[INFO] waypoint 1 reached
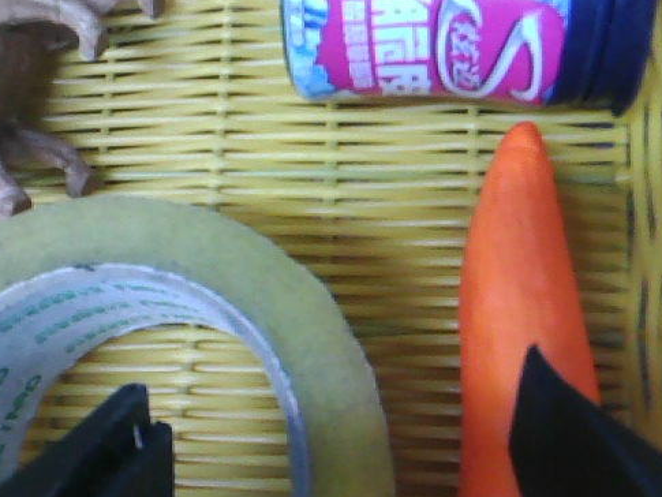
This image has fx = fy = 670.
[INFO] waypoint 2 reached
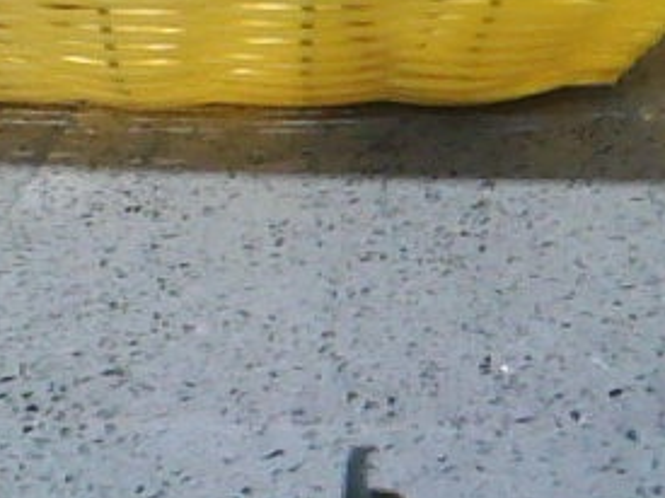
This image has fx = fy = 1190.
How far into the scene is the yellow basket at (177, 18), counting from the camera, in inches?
10.4 in
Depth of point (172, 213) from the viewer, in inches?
10.7 in
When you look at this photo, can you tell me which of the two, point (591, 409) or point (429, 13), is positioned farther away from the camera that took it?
point (429, 13)
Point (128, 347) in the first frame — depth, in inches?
7.1 in
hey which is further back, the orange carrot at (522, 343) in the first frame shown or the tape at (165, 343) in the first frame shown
the tape
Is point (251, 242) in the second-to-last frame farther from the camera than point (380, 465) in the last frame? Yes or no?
no
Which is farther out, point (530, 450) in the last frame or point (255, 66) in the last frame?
point (255, 66) in the last frame
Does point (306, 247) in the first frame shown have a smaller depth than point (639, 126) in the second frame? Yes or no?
yes
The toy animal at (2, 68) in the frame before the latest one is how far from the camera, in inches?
7.0 in
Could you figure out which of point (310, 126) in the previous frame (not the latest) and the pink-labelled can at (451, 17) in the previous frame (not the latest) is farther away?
point (310, 126) in the previous frame (not the latest)
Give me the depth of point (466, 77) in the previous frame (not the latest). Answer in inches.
6.1 in
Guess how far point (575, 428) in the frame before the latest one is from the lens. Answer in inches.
3.6 in
